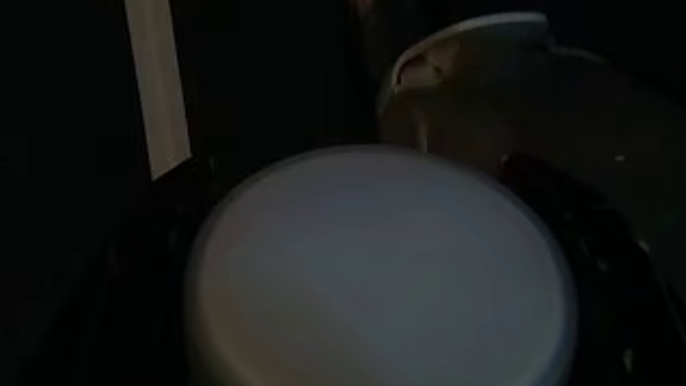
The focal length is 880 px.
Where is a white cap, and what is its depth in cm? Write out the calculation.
Pixel: (378, 305)
Edges: (188, 338), (572, 338)
Size in pixels = 572 - 188 = 384 px
Real size ≈ 3.2 cm
Depth = focal length × real size / size in pixels = 880 × 3.2 / 384 = 7.3 cm
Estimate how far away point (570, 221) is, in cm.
8.7
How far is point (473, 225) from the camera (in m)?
0.082
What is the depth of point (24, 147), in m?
0.601
